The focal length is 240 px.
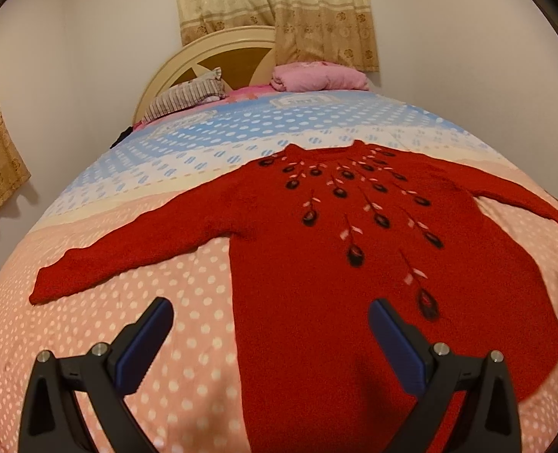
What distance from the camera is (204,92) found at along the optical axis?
133.1cm

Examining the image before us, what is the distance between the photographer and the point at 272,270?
22.6 cm

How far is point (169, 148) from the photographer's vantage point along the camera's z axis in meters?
0.651

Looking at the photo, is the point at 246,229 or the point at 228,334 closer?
the point at 228,334

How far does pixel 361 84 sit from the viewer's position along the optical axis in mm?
1180

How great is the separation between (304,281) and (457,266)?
0.543ft

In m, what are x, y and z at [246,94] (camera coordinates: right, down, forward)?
(-0.195, -0.845, 1.310)

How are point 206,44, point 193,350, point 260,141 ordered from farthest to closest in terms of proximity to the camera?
1. point 206,44
2. point 260,141
3. point 193,350

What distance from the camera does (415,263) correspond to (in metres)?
0.204

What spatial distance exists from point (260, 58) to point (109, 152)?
1.245 meters

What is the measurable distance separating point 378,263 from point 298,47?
178.6cm

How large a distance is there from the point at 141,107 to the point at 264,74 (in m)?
1.046

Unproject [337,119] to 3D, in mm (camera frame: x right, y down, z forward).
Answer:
(182, -332, 656)

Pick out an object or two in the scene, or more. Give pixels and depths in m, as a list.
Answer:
- bedspread (122, 315): 0.204 m
- cream headboard (206, 53): 1.346 m
- striped pillow (186, 95): 1.311 m
- red knitted sweater (336, 277): 0.209 m
- pink folded blanket (317, 79): 1.148 m

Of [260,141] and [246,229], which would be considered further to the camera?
[260,141]

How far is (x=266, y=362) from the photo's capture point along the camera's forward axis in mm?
159

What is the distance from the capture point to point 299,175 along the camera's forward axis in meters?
0.380

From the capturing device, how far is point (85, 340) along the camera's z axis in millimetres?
174
